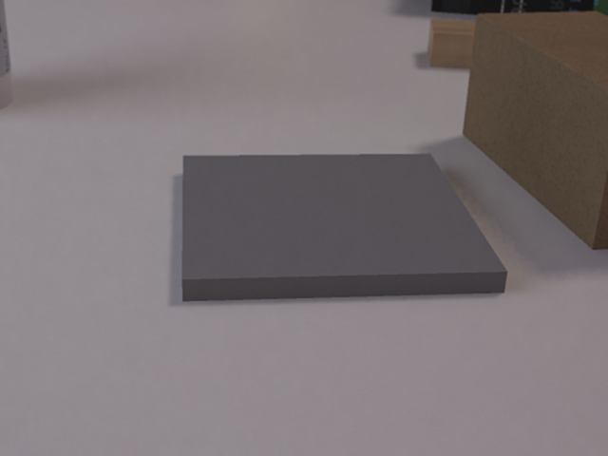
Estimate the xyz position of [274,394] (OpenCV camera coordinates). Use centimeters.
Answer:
(-0.8, 4.3, 23.6)

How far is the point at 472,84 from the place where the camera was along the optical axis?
0.40 m

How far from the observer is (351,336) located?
263mm

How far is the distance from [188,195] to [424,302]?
98 mm

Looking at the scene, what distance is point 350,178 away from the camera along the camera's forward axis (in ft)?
1.14

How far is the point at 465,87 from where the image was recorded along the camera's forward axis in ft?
1.59

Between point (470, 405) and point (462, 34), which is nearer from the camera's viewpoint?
point (470, 405)

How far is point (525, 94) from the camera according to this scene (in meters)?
0.36

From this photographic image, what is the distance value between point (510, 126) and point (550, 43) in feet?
0.12

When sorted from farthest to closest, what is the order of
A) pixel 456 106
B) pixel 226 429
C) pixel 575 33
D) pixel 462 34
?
pixel 462 34 > pixel 456 106 > pixel 575 33 > pixel 226 429

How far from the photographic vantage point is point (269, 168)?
1.162 feet

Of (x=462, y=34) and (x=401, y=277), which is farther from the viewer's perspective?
(x=462, y=34)

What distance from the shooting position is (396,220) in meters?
0.32

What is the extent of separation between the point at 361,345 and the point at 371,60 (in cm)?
29.9

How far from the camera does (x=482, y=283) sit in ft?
0.94

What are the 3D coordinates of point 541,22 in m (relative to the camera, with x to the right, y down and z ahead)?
(0.099, -0.086, 0.383)

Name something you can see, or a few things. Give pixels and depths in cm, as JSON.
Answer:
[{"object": "tile", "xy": [328, 229], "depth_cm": 30.8}]

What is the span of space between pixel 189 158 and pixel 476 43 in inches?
5.34
